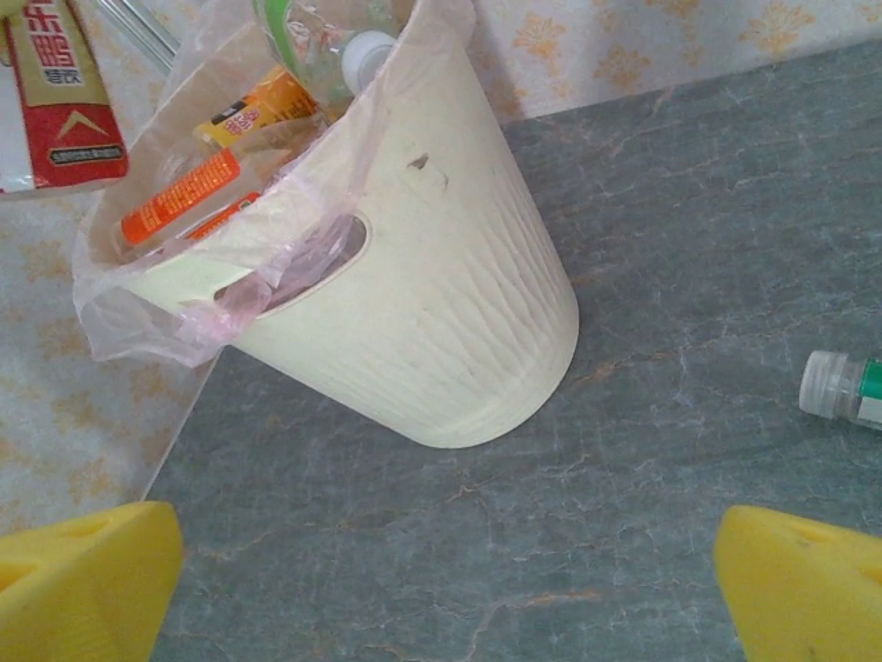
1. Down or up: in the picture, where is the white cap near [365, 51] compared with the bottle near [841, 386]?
Up
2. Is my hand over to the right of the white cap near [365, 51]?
Yes
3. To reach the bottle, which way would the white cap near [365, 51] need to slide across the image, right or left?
Right
